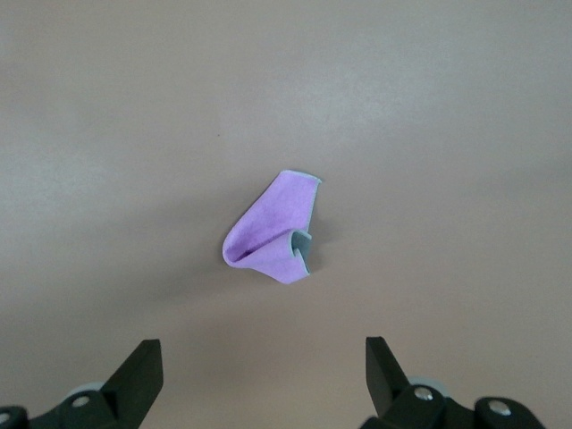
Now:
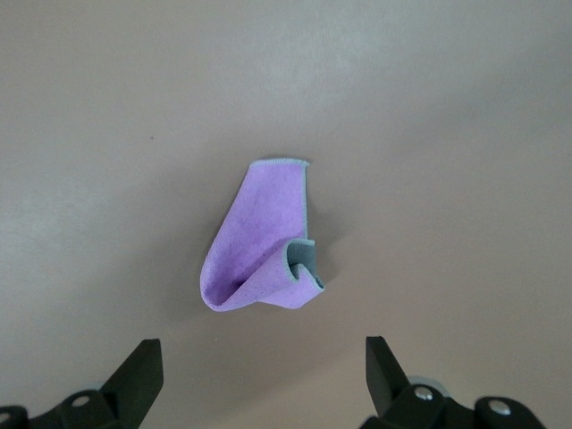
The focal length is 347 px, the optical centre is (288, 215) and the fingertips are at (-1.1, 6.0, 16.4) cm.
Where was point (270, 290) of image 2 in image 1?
[274, 258]
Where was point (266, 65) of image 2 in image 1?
[310, 108]
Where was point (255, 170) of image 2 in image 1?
[283, 175]
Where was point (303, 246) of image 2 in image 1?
[303, 237]
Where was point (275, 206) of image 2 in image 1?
[290, 205]
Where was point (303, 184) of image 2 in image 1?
[314, 195]
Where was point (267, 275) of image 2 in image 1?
[274, 247]
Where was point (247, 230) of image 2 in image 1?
[266, 215]
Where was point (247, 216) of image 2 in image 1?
[269, 206]
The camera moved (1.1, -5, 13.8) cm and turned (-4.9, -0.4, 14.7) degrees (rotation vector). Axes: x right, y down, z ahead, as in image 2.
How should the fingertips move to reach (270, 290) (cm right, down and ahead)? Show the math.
Same point in image 1: (274, 258)
Lens distortion: small
Without the rotation = (274, 258) rotated by (4.9, 0.4, -14.7) degrees = (284, 230)
Disparity in y = 230 - 290 = -60 px
Pixels from centre = 230 - 215 = 15 px
Depth = (focal length * move down - pixels from centre * move ahead) / disparity = (347 * (-5) - 15 * 13.8) / (-60) = (-1735 - 207) / (-60) = -1942 / (-60) = 32.4 cm
Right of the camera = (x - centre x) * depth / focal length = (270 - 288) * 32.4 / 347 = -1.7 cm
Down from the camera = (y - centre y) * depth / focal length = (290 - 215) * 32.4 / 347 = 7.0 cm
From the fingertips = (right, down, depth) - fingertips = (-1.7, 7.0, 32.4) - (-1.1, 6.0, 16.4) = (-0.6, 1.0, 16.0) cm
Between the fingers? no
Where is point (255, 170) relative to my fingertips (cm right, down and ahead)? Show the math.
Same point in image 1: (283, 175)
Lens distortion: small
Without the rotation = (283, 175) rotated by (4.9, 0.4, -14.7) degrees = (271, 147)
Disparity in y = 147 - 170 = -23 px
Pixels from centre = 147 - 215 = -68 px
Depth = (focal length * move down - pixels from centre * move ahead) / disparity = (347 * (-5) - (-68) * 13.8) / (-23) = (-1735 - (-938.4)) / (-23) = -796.6 / (-23) = 34.6 cm
Right of the camera = (x - centre x) * depth / focal length = (255 - 288) * 34.6 / 347 = -3.3 cm
Down from the camera = (y - centre y) * depth / focal length = (170 - 215) * 34.6 / 347 = -4.5 cm
From the fingertips = (right, down, depth) - fingertips = (-3.3, -4.5, 34.6) - (-1.1, 6.0, 16.4) = (-2.2, -10.5, 18.2) cm
Between the fingers? no
